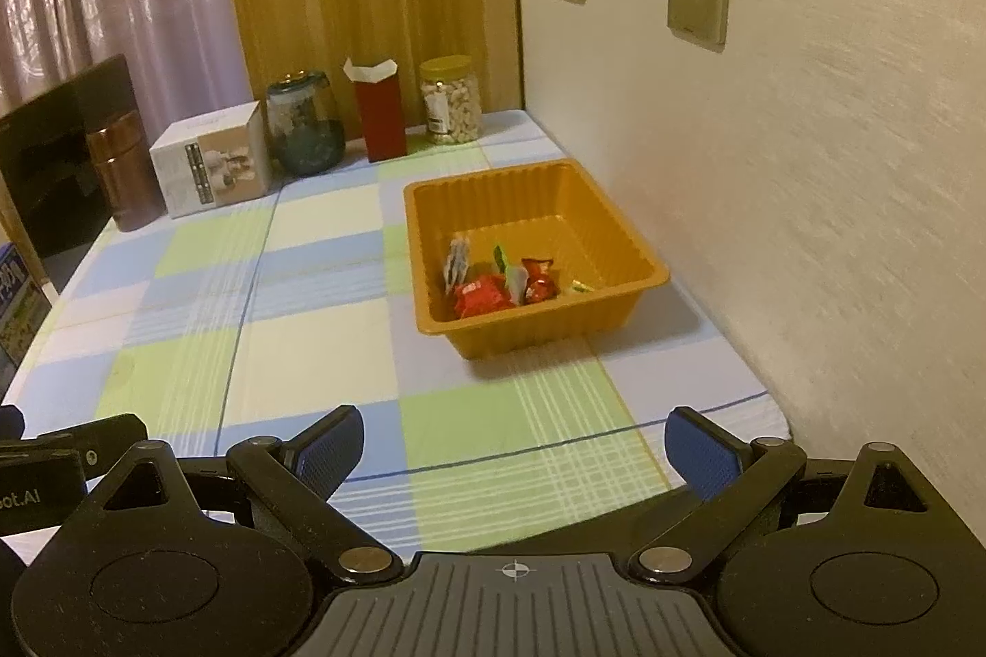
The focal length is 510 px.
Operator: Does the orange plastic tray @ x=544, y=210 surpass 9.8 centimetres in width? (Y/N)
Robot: Y
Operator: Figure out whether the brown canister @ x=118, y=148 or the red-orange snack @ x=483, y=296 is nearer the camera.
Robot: Should be the red-orange snack.
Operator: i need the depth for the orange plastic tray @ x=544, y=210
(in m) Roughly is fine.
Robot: I'd say 0.64 metres.
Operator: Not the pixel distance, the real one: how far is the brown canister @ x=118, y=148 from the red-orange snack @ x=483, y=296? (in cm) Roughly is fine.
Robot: Straight line: 72 centimetres.
